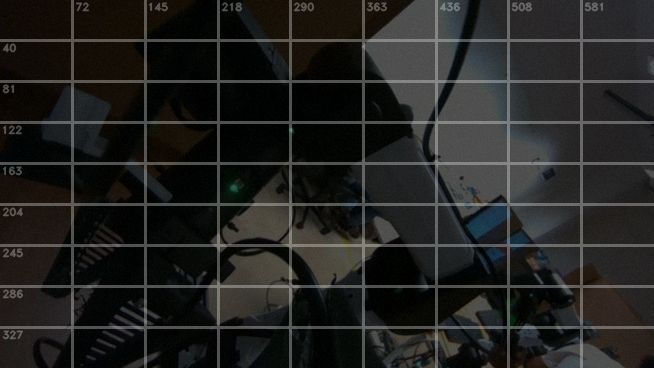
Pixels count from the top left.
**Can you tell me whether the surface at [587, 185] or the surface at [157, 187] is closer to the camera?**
the surface at [157, 187]

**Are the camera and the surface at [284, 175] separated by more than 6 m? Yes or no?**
no

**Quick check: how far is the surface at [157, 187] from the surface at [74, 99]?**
~0.06 m

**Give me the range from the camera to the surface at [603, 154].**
~3.64 m

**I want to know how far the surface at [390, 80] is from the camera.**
~2.63 m

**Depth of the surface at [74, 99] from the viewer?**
~0.17 m

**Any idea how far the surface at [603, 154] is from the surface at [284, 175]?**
~3.52 m

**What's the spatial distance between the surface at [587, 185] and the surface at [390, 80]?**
~3.08 m

